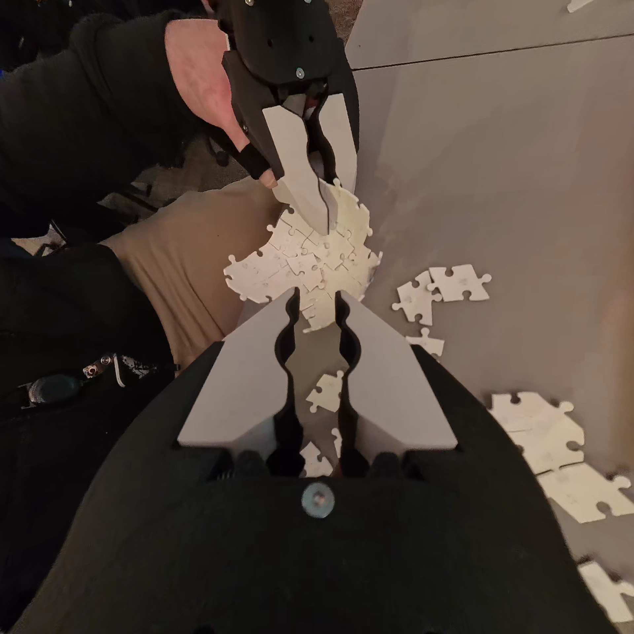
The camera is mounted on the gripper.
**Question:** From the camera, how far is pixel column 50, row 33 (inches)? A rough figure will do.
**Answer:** 35 inches

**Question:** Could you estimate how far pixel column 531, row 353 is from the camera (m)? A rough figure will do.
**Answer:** 0.16 metres

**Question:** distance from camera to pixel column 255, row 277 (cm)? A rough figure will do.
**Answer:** 23 centimetres

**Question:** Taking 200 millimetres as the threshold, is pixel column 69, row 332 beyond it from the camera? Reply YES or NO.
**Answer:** YES

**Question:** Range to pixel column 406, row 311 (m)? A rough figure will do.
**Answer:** 0.20 metres

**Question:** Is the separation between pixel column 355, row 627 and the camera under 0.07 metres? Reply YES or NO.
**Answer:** YES

